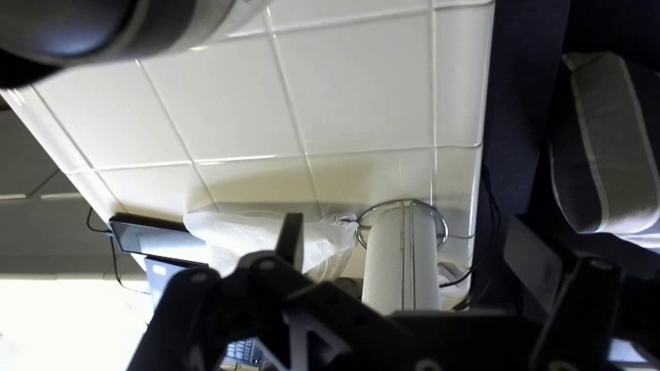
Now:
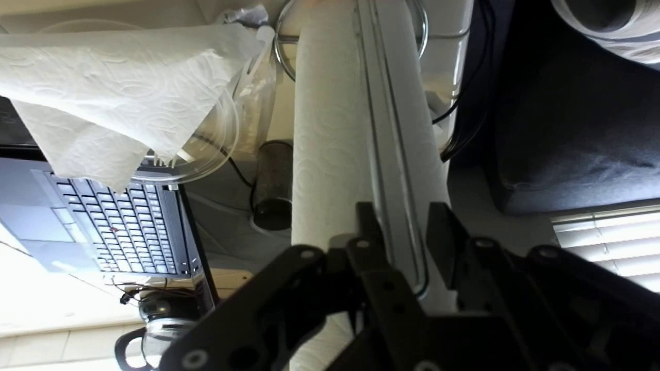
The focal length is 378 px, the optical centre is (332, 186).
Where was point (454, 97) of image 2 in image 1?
[468, 268]
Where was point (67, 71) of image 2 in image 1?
[247, 236]
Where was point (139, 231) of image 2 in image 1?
hidden
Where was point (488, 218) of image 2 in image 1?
hidden
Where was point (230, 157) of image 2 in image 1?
hidden
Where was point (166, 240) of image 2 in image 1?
hidden
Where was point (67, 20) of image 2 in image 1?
[250, 207]
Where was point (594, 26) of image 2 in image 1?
[576, 226]
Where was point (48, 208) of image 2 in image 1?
hidden
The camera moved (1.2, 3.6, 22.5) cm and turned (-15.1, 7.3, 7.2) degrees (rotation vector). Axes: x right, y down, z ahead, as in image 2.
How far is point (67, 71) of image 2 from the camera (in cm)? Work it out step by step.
In image 1: (247, 236)
Lens distortion: small
With the camera's turn undone = (247, 236) rotated by (15.1, -7.3, -7.2) degrees = (196, 150)
Disparity in x = 196 - 67 = 129 px
Pixels from centre = 196 - 332 = -136 px
Depth = (focal length * move right - pixels from centre * move ahead) / disparity = (378 * 1.2 - (-136) * 22.5) / 129 = (453.6 - (-3060)) / 129 = 3513.6 / 129 = 27.2 cm
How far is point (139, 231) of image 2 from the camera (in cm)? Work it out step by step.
In image 1: hidden, so can't triangulate
Depth ≈ 52.2 cm
